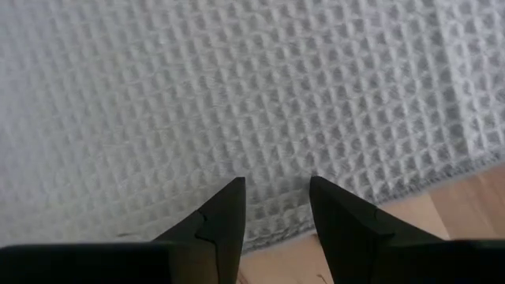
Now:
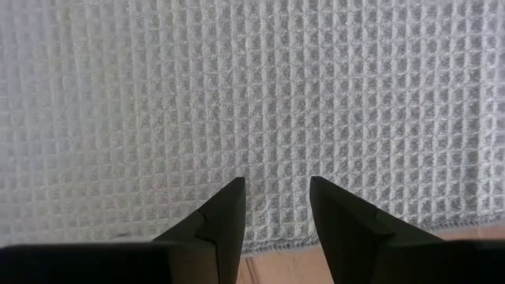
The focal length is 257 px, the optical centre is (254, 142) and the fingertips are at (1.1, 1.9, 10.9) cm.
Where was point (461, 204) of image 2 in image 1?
[449, 151]
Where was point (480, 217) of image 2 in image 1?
[475, 161]
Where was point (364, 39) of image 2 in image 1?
out of view
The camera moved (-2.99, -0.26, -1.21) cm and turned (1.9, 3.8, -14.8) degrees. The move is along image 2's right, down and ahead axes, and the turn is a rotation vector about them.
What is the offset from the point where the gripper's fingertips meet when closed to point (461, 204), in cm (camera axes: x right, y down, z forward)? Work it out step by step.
Match in image 1: (449, 151)
Lens distortion: small
Without the rotation = (449, 151) rotated by (-1.9, -3.8, 14.8) degrees = (415, 204)
Shift in x = 415 - 461 = -46 px
Pixels from centre = 415 - 254 = 161 px
Depth = (focal length · move right - pixels from centre · move ahead) / shift = (257 · (-2.99) - 161 · (-1.21)) / (-46) = (-768.43 - (-194.81)) / (-46) = -573.62 / (-46) = 12.5 cm
Right of the camera = (x - centre x) · depth / focal length = (461 - 254) · 12.5 / 257 = 10.1 cm
Down from the camera = (y - centre y) · depth / focal length = (204 - 142) · 12.5 / 257 = 3.0 cm
Offset = (right, down, depth) - fingertips = (10.1, 3.0, 12.5) - (1.1, 1.9, 10.9) = (9.0, 1.1, 1.6) cm
Between the fingers? no
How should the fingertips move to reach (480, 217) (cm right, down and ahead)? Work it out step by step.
Match in image 1: (475, 161)
Lens distortion: small
Without the rotation = (475, 161) rotated by (-1.9, -3.8, 14.8) degrees = (436, 220)
Shift in x = 436 - 480 = -44 px
Pixels from centre = 436 - 254 = 182 px
Depth = (focal length · move right - pixels from centre · move ahead) / shift = (257 · (-2.99) - 182 · (-1.21)) / (-44) = (-768.43 - (-220.22)) / (-44) = -548.21 / (-44) = 12.5 cm
Right of the camera ≈ 11.2 cm
Down from the camera ≈ 3.7 cm
Offset = (right, down, depth) - fingertips = (11.2, 3.7, 12.5) - (1.1, 1.9, 10.9) = (10.1, 1.8, 1.6) cm
Between the fingers? no
